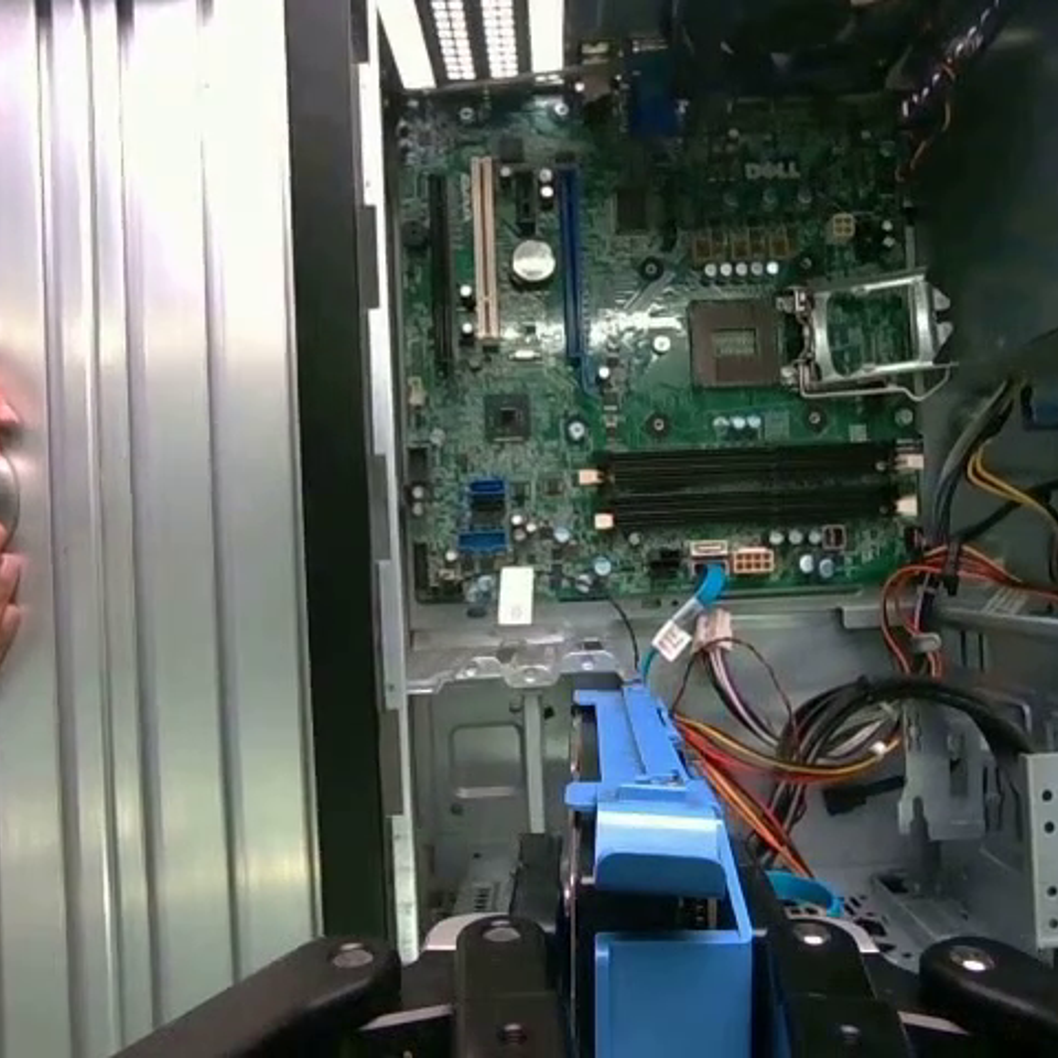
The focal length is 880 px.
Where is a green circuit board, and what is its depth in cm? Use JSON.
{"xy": [631, 336], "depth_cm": 41.4}
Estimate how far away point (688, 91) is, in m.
0.380
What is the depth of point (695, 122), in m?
0.417
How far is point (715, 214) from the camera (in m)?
0.416
